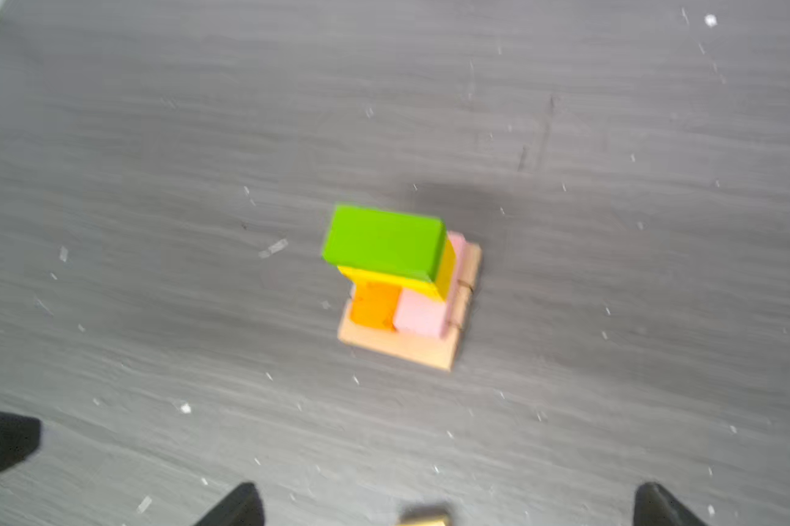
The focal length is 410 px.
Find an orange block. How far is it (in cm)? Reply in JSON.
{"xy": [378, 296], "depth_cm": 24.9}
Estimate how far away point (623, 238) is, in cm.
26.5
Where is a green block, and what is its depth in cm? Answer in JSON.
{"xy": [386, 242], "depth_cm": 21.0}
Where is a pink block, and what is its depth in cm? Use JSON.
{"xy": [422, 316], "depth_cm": 24.1}
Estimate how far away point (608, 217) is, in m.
0.271
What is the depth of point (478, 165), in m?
0.298
